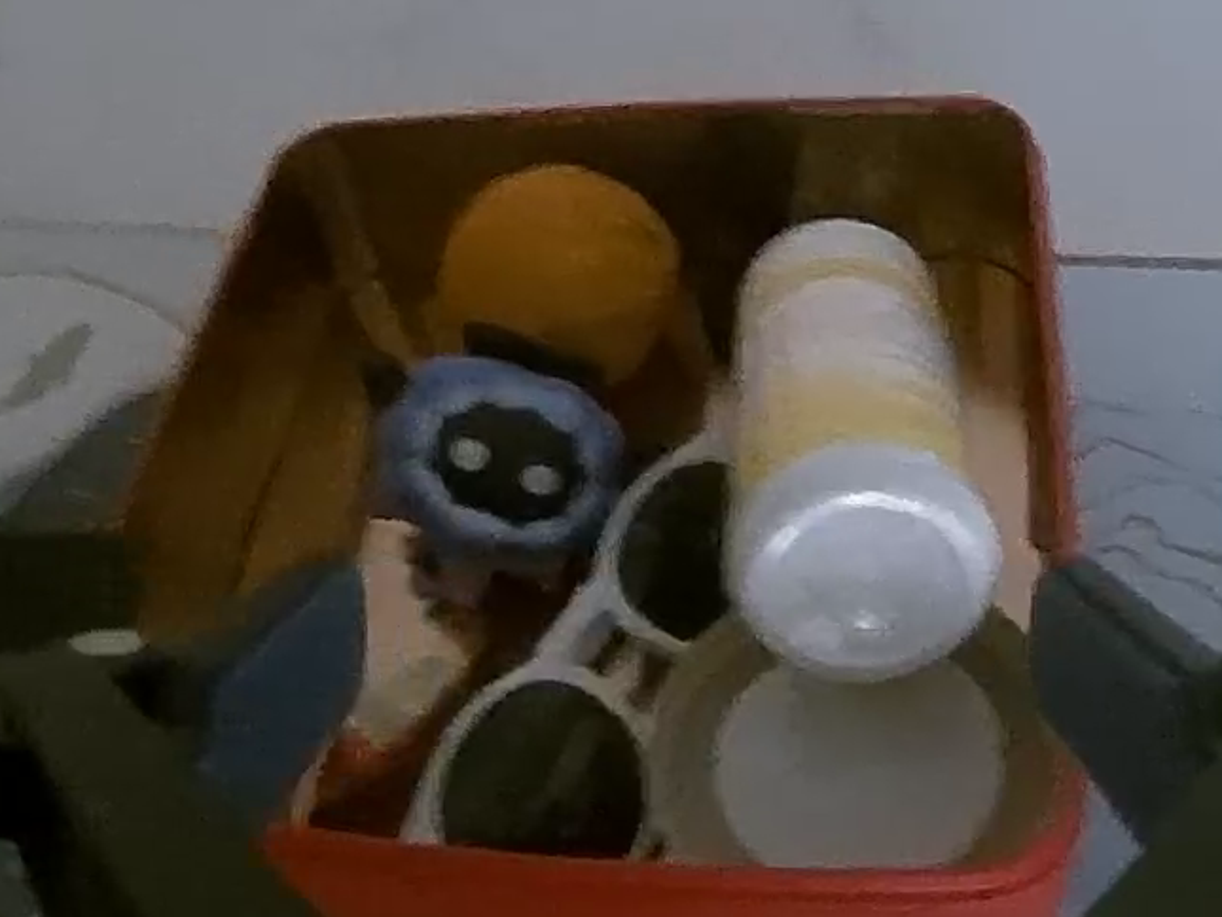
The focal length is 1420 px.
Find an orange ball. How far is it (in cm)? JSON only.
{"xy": [559, 252], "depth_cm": 30.9}
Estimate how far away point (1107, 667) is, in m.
0.112
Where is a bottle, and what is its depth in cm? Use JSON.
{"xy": [864, 552], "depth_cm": 22.2}
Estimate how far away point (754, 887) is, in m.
0.195
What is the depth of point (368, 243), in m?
0.361
